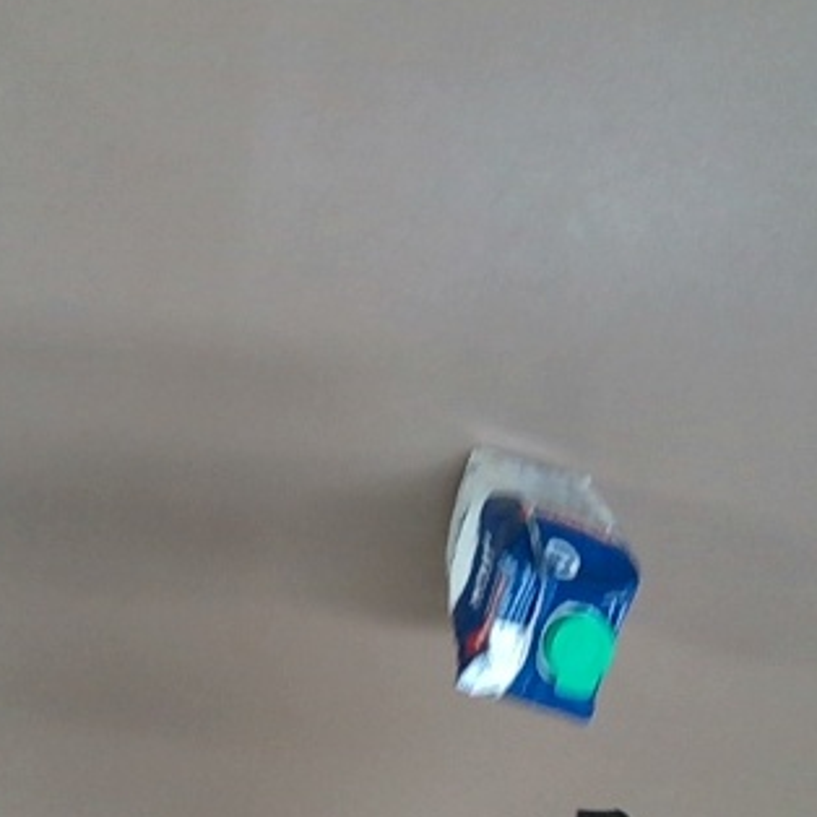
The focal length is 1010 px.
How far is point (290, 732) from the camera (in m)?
0.67
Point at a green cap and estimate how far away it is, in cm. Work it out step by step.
Pixel: (578, 646)
Opposite edges: (578, 610), (578, 698)
Size in pixels = 698 - 610 = 88 px
Physical size ≈ 3.9 cm
Distance from the camera = focal length × physical size / size in pixels = 1010 × 3.9 / 88 = 44.8 cm
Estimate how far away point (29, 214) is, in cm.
60.9
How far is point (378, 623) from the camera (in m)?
0.65
